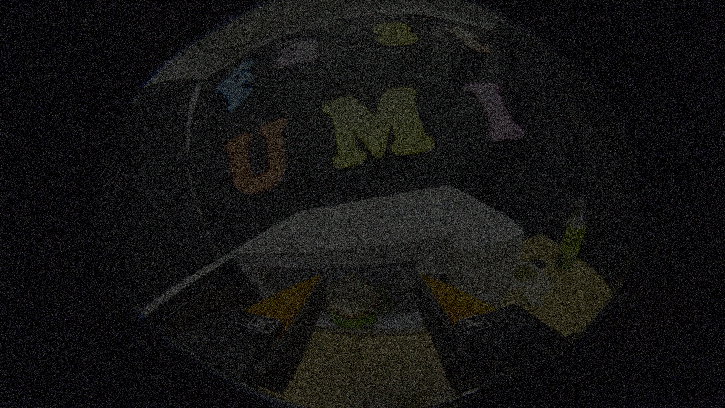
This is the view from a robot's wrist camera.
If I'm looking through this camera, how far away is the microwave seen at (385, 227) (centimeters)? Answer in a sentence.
I'd estimate 26.2 centimetres.
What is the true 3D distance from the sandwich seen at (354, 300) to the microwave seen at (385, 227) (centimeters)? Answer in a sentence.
My estimate is 20.4 centimetres.
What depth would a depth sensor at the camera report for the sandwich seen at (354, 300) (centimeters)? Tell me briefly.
Around 33.1 centimetres.
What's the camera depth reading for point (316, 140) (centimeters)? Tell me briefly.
58.1 centimetres, roughly.
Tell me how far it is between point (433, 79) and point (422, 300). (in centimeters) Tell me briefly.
Approximately 76.8 centimetres.
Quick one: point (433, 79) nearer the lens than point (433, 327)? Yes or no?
no
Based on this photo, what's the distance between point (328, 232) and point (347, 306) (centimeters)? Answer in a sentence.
That's roughly 18.5 centimetres.
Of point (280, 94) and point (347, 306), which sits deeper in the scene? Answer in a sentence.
I'd go with point (280, 94).
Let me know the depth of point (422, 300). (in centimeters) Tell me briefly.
11.6 centimetres, roughly.
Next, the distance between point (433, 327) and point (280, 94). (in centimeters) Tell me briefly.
Best guess: 85.2 centimetres.
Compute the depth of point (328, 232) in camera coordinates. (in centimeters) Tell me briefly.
Looks like 29.9 centimetres.
